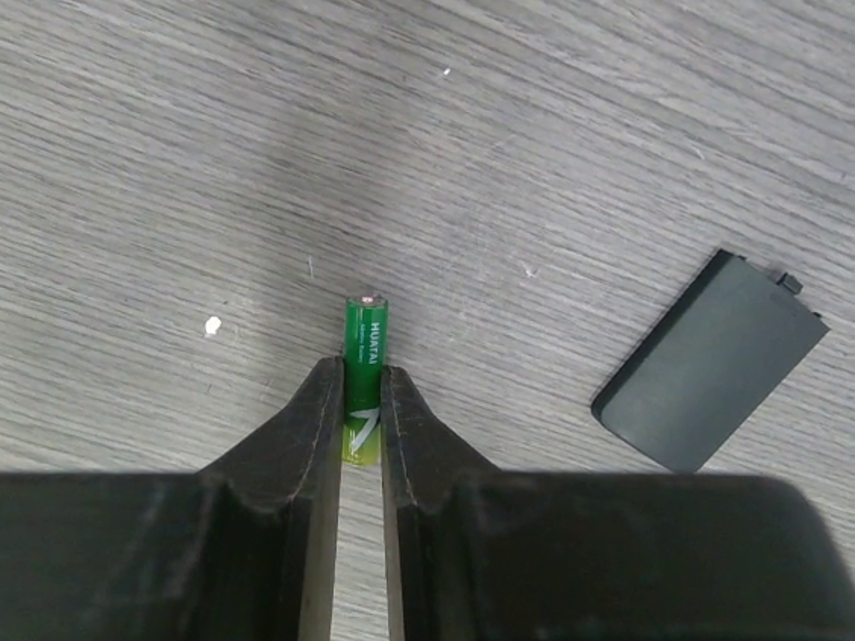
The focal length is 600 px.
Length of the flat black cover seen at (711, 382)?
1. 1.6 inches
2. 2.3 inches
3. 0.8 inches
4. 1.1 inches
2
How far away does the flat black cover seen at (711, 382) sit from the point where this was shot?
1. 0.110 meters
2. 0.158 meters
2
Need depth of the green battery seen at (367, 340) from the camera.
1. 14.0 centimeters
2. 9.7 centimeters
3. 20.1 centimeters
1
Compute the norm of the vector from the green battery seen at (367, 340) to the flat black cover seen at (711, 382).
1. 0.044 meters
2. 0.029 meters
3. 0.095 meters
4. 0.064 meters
3
